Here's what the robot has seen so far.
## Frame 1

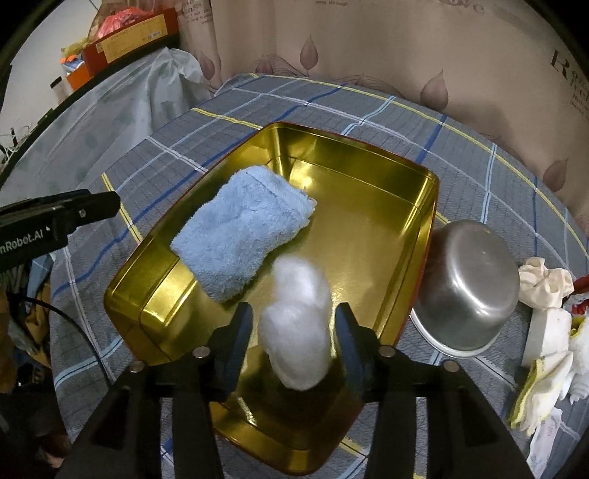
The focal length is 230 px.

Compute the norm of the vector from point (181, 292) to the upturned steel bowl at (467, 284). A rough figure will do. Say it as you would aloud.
Twenty-two centimetres
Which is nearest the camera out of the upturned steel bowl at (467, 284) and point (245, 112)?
The upturned steel bowl at (467, 284)
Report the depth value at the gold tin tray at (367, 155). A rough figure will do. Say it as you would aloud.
Nineteen centimetres
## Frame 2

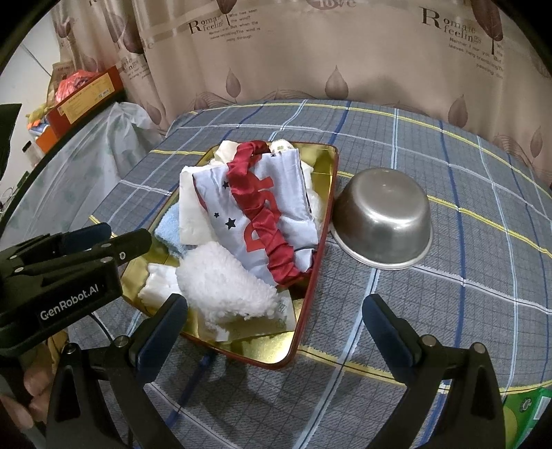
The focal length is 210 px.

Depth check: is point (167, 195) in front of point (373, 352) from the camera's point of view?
No
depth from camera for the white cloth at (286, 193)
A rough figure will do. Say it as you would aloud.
Fifteen centimetres
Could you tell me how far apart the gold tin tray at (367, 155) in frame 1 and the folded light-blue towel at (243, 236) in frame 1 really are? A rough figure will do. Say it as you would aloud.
Thirteen centimetres
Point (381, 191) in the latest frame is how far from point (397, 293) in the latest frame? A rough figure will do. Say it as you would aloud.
Ten centimetres
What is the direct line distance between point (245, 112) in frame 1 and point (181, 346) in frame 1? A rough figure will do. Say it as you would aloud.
Thirty-five centimetres
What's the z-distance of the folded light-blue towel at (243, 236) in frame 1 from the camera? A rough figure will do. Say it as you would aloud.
Fifteen centimetres
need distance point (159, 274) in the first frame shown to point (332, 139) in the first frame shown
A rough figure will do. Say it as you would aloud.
Twenty centimetres
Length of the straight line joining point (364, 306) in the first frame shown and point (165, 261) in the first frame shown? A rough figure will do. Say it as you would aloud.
Sixteen centimetres
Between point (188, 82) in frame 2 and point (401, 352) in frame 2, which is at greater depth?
Point (188, 82) in frame 2
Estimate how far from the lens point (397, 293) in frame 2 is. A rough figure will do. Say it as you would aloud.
Seventeen centimetres
